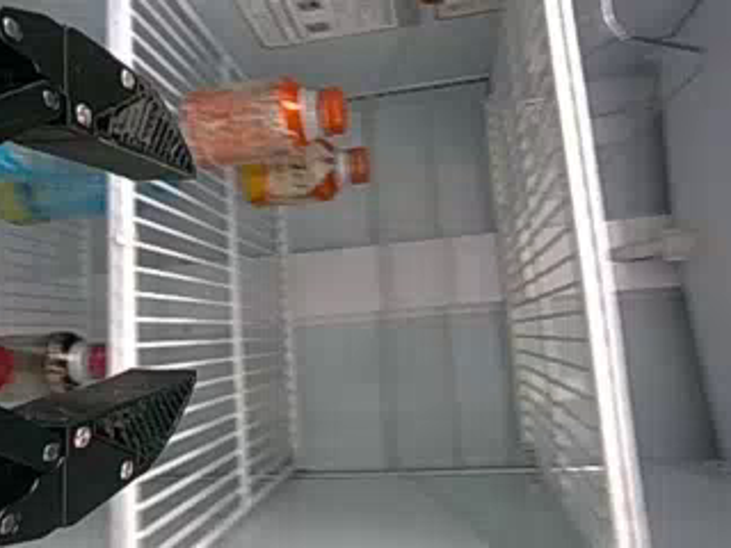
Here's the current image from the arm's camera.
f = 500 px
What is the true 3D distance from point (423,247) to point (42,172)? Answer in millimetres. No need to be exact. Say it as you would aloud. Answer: Four hundred seven millimetres
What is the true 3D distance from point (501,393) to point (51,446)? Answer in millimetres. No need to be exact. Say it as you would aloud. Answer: Five hundred sixty millimetres
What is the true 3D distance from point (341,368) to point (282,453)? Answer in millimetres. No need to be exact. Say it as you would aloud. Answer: One hundred twenty-seven millimetres
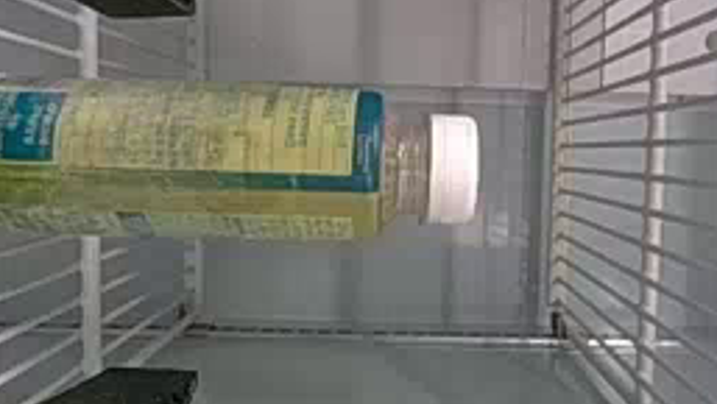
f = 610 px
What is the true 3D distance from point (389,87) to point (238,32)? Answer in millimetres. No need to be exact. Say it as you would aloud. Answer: One hundred twenty-two millimetres
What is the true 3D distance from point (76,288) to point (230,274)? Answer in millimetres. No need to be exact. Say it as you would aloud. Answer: One hundred fifteen millimetres
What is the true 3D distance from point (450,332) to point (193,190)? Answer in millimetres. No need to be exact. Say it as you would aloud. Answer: Two hundred ninety-five millimetres
